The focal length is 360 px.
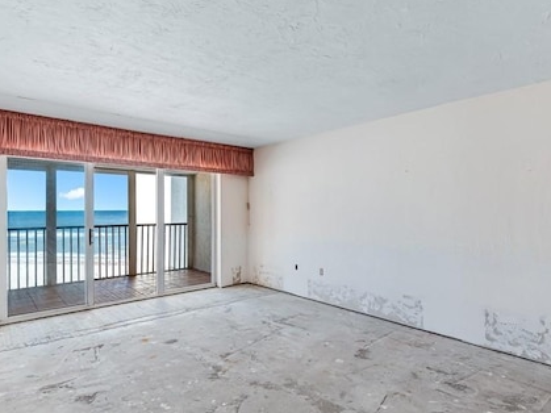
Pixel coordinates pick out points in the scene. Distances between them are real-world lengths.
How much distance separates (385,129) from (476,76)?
1.39 meters

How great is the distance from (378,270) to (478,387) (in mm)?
1850

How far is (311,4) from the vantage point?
1946 mm

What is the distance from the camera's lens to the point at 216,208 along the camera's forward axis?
20.0 ft

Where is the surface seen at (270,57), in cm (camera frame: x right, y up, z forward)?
(-3, 108, 262)

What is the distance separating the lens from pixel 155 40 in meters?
2.37

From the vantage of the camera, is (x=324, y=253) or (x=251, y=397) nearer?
(x=251, y=397)

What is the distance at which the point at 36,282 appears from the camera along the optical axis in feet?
17.4

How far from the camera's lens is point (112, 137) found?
15.5 ft

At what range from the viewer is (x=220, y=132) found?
16.3 ft

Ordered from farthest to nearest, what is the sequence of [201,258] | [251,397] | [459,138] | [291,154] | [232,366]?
[201,258]
[291,154]
[459,138]
[232,366]
[251,397]

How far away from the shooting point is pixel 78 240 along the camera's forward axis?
5.42m

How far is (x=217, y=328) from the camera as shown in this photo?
398 centimetres

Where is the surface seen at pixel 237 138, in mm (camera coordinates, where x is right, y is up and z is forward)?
(-559, 1012, 5429)

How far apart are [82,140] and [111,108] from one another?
0.90m

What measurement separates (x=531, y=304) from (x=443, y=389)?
1.25 meters

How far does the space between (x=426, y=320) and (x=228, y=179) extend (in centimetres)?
377

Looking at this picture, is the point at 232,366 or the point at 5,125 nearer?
the point at 232,366

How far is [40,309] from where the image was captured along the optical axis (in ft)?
14.9

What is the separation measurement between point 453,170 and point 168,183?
461 cm

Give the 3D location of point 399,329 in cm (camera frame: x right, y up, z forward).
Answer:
(136, -135, 390)

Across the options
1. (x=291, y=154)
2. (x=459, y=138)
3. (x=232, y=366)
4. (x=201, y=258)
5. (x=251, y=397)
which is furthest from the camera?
(x=201, y=258)
